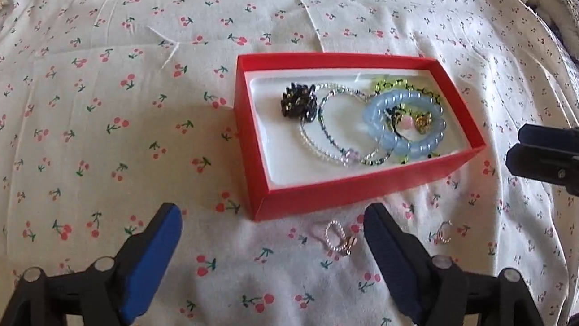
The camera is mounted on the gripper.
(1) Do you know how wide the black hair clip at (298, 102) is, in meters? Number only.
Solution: 0.022
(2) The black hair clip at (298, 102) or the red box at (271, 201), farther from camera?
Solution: black hair clip
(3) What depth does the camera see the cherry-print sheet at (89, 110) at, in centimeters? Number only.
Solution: 18.5
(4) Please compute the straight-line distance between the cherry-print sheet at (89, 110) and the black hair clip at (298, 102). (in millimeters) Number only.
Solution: 162
